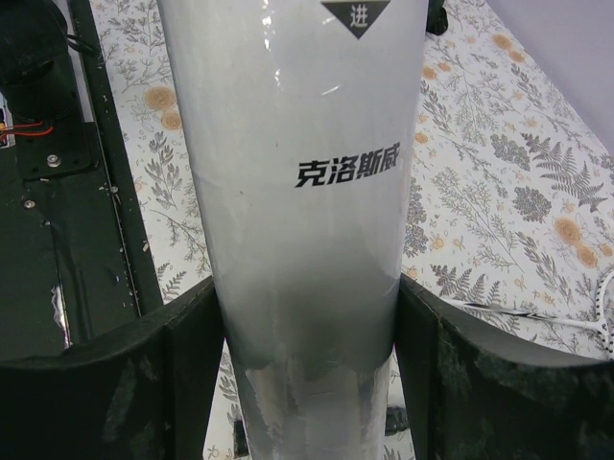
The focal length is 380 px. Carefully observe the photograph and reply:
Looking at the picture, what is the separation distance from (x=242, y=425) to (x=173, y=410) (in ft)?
0.882

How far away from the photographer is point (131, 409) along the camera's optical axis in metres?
0.069

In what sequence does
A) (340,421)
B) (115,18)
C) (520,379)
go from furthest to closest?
1. (115,18)
2. (340,421)
3. (520,379)

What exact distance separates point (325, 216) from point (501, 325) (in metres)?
0.425

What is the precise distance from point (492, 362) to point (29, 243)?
438mm

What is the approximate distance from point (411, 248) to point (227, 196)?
39.6cm

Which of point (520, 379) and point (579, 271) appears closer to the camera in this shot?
point (520, 379)

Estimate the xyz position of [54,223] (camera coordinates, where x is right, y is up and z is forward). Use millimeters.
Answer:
(-266, 11, 385)

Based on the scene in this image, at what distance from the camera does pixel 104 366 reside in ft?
0.201

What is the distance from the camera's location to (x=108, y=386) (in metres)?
0.062

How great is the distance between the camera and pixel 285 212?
0.083 meters

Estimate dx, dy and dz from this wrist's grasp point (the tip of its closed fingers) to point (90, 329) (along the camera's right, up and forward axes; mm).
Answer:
(-206, -70, 202)

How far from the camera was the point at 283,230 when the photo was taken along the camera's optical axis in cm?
8.5

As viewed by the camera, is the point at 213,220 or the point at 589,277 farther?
the point at 589,277

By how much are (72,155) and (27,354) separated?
21.4cm

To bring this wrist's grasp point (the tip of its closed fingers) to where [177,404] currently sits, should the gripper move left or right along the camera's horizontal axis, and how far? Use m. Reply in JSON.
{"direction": "left", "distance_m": 0.031}

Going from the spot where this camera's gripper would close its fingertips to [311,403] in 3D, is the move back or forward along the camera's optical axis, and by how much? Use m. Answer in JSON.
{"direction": "back", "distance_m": 0.033}

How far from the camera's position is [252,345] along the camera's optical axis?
4.28 inches

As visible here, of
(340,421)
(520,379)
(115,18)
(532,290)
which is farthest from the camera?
(115,18)

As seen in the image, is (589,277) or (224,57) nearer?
(224,57)

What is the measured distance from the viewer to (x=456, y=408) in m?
0.080

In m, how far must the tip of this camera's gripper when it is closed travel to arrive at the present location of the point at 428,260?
0.334

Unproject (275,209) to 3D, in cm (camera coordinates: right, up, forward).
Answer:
(-0.8, 0.5, 8.3)

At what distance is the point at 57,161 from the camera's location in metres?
0.409

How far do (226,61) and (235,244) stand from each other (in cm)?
4.1

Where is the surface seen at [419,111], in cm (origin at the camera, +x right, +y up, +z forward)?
(16.3, 18.4, 56.1)

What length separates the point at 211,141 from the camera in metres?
0.081
